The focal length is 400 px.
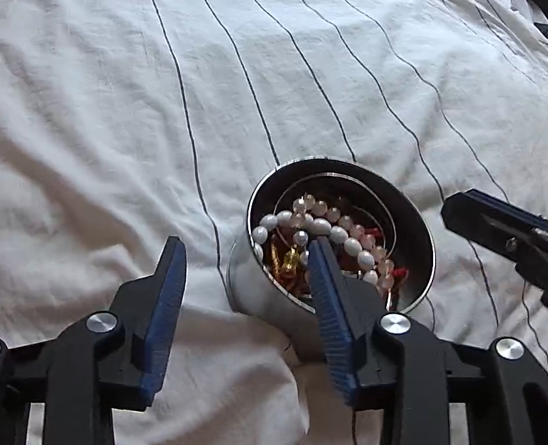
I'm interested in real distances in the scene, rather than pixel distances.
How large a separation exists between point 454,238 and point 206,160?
0.544 ft

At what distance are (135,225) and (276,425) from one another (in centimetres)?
11.1

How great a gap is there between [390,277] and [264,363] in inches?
2.83

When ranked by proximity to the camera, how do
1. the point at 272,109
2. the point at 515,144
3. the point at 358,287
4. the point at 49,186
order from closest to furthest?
the point at 358,287 → the point at 49,186 → the point at 272,109 → the point at 515,144

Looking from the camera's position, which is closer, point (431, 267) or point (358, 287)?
point (358, 287)

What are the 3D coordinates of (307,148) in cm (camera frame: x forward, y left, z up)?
(26.2, -2.2, 4.9)

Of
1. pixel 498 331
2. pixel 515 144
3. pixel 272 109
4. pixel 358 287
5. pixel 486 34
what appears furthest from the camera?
pixel 486 34

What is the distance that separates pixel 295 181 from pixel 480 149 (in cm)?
18.2

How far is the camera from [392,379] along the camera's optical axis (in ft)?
0.236

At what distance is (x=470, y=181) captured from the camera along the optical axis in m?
0.266

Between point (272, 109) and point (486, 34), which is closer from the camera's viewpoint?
point (272, 109)

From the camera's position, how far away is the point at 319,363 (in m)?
0.187

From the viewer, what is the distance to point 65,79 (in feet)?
0.703

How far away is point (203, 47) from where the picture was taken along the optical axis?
279 millimetres

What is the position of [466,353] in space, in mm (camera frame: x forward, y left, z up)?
(78, -43, -31)

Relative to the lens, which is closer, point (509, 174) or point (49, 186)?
point (49, 186)

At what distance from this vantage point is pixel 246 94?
27.1 cm

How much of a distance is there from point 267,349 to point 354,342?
9.4 centimetres

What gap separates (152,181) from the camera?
20.2 centimetres

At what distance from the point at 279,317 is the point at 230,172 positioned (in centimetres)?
10.3

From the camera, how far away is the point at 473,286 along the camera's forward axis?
0.740 feet

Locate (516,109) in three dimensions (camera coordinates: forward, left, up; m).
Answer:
(0.342, -0.255, 0.104)

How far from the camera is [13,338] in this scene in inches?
5.62
